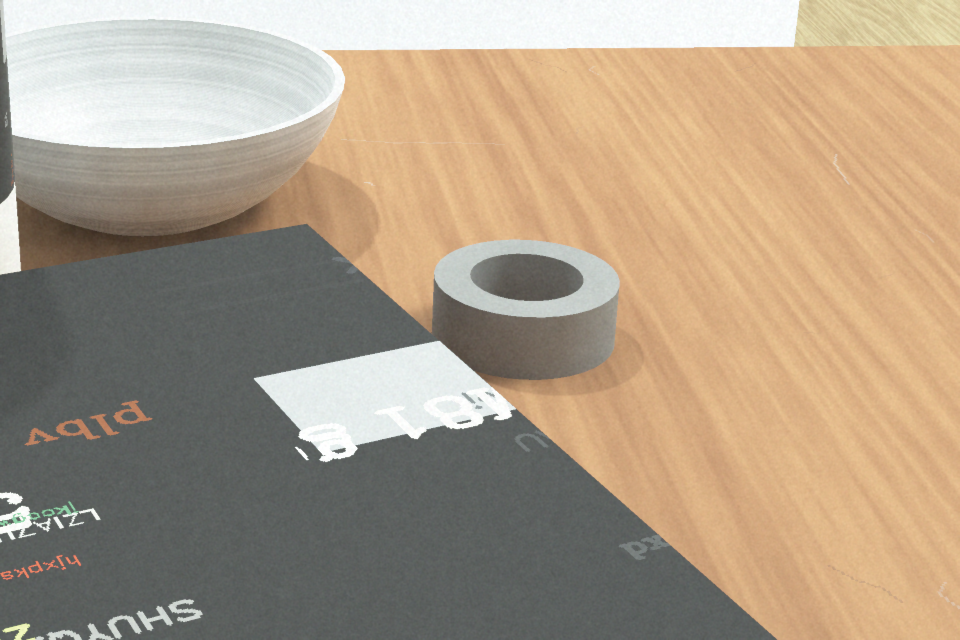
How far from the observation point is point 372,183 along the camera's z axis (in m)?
0.65

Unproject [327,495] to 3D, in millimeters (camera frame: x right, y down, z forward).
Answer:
(-32, 37, 400)

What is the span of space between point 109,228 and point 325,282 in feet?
0.38

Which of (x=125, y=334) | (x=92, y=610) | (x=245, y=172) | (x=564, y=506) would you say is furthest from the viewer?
(x=245, y=172)

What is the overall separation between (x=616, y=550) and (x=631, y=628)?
0.03 meters

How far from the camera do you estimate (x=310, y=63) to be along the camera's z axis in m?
0.63

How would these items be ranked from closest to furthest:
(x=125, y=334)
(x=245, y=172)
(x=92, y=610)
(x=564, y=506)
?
(x=92, y=610) < (x=564, y=506) < (x=125, y=334) < (x=245, y=172)

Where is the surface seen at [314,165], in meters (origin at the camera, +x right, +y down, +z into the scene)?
(-0.057, -0.053, 0.657)

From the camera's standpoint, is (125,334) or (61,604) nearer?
(61,604)

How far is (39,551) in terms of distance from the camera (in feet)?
1.23

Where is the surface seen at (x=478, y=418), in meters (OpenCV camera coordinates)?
(0.000, 0.022, 0.433)

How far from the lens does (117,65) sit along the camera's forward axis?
25.82 inches

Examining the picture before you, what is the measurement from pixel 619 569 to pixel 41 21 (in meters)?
2.65

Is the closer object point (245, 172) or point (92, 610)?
point (92, 610)

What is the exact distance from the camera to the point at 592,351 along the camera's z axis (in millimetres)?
526

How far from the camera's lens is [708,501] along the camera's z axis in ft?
1.53

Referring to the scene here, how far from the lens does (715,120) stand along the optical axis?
71.7 cm

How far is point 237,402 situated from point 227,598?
0.258 ft

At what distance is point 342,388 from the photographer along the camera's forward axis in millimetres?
443

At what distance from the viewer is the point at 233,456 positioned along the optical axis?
41.2 centimetres

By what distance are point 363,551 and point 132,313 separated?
122mm

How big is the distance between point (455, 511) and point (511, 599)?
33mm

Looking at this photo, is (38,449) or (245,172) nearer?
(38,449)
